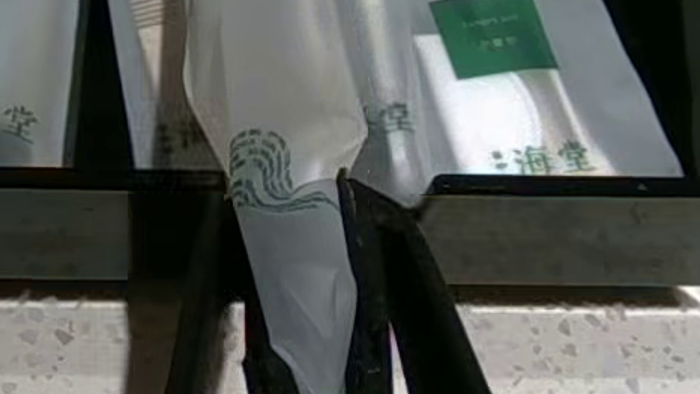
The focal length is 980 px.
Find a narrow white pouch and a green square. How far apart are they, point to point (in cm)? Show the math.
Narrow white pouch: at (547, 113), depth ≈ 25.0 cm
Green square: at (487, 18), depth ≈ 26.4 cm
Gap across the image ≈ 3.0 cm
Depth gap = 26.4 - 25.0 = 1.4 cm
Distance = √(gap across the image² + depth gap²) = √(3.0² + 1.4²) = 3.3 cm
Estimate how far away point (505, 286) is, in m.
0.252
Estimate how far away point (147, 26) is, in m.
0.254
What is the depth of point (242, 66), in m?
0.151
